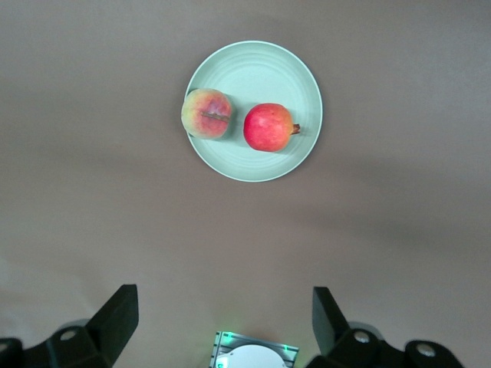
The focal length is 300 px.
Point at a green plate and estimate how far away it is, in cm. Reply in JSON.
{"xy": [255, 72], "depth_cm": 48.4}
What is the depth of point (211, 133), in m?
0.46
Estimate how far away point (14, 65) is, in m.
0.51
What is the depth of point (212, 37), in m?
0.48
